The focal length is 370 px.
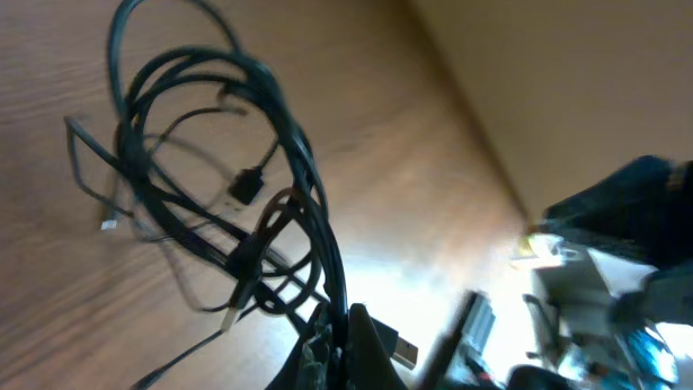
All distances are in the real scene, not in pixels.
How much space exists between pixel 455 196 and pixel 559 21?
14.74 inches

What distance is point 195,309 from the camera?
333 mm

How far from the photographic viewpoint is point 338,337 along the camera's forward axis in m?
0.075

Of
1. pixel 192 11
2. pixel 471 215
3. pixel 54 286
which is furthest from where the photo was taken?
pixel 471 215

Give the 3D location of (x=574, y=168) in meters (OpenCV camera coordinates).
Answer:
(0.482, -0.056, 0.770)

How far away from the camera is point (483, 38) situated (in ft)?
2.480

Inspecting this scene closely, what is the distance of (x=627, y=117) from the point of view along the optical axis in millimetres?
674

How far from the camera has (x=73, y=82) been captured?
320 millimetres

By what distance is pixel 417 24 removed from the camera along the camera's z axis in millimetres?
781

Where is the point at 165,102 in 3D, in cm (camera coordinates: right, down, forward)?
(-18.5, -9.5, 37.0)

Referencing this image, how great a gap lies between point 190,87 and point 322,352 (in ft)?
1.288

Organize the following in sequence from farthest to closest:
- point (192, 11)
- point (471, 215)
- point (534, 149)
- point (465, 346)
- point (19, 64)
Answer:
point (534, 149) → point (471, 215) → point (465, 346) → point (192, 11) → point (19, 64)

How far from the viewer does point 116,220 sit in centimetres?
31.2

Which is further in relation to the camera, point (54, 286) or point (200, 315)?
point (200, 315)

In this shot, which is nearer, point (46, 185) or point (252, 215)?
point (46, 185)

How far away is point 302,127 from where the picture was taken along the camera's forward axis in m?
0.481

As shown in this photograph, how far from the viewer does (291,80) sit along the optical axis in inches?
19.37

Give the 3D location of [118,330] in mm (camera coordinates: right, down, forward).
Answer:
(-183, 109, 292)

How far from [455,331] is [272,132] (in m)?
0.409

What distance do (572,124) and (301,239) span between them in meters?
0.625

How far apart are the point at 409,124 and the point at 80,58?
0.477 metres

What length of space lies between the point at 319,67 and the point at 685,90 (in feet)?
2.022

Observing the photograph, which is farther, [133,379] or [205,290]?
[205,290]
